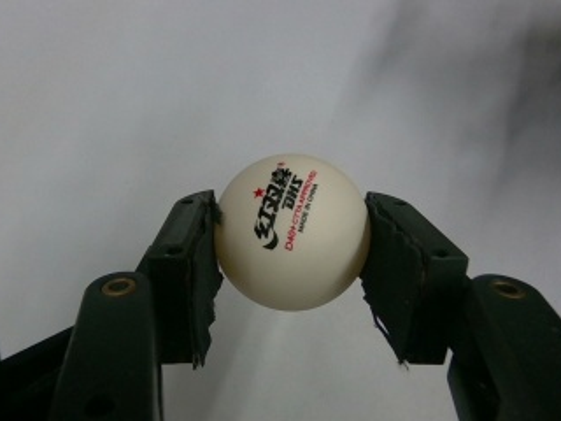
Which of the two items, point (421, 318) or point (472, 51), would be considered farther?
point (472, 51)

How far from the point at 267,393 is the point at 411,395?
0.06 metres

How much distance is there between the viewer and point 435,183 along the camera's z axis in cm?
20.6

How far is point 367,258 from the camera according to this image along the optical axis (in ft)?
0.29

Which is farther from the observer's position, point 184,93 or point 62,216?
point 184,93

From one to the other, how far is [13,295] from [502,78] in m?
0.29

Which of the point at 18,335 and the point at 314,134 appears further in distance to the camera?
the point at 314,134

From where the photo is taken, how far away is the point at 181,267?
6.6 centimetres

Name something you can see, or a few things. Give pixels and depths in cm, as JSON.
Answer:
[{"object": "ball", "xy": [290, 234], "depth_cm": 7.5}]

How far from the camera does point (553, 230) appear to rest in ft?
0.68

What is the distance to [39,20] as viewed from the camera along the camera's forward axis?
0.21m

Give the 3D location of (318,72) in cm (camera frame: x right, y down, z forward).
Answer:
(2.1, -7.9, 21.9)

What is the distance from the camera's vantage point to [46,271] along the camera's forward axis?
0.534ft

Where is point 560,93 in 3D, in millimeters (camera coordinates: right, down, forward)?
(165, -69, 236)

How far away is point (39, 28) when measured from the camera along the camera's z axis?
20.4 cm

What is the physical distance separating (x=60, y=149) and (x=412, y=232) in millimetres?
177

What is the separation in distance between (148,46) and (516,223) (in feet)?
0.72

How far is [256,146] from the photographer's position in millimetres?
198
